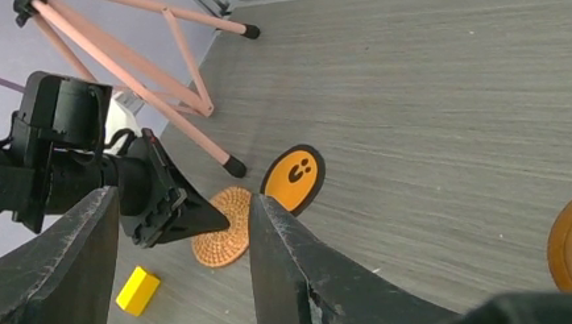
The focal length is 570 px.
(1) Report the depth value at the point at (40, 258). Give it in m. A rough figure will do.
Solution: 0.09
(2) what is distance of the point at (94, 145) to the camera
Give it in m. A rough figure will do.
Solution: 0.47
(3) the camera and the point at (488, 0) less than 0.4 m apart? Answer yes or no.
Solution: no
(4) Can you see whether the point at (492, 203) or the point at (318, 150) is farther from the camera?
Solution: point at (318, 150)
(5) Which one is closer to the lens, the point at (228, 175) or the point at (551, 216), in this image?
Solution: point at (551, 216)
